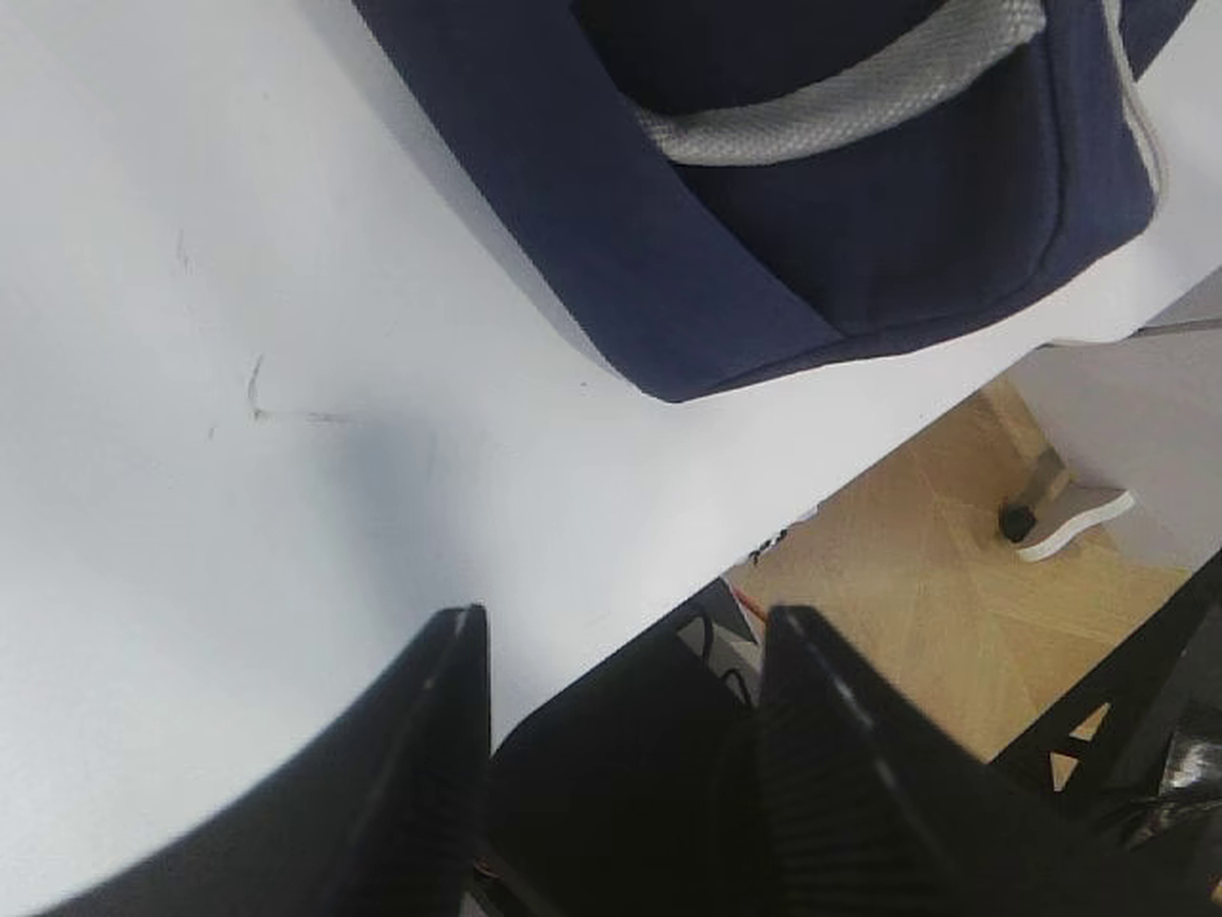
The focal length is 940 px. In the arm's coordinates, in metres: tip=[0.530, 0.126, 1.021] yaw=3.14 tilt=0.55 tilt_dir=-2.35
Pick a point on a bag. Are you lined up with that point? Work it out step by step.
Bag: pixel (760, 190)
Where the gripper would land: (364, 527)
Gap right in the image ≈ 0.068 m
Gap up in the image ≈ 0.090 m
Image right, in the arm's axes = (cos(yaw), sin(yaw)) = (cos(3.14), sin(3.14)) = (-1.000, 0.002)
Image up, in the arm's axes = (-sin(yaw), cos(yaw)) = (-0.002, -1.000)
Move = gap right × image right + gap up × image up = 0.068 × (-1.000, 0.002) + 0.090 × (-0.002, -1.000) = (-0.068, -0.090) m
New position = tip + move = (0.530, 0.126) + (-0.068, -0.090) = (0.462, 0.036) m
Length of the move = √((-0.068)² + (-0.090)²) = 0.113 m
Lined up (within 0.02 m)? 0.113 ≥ 0.02, so no
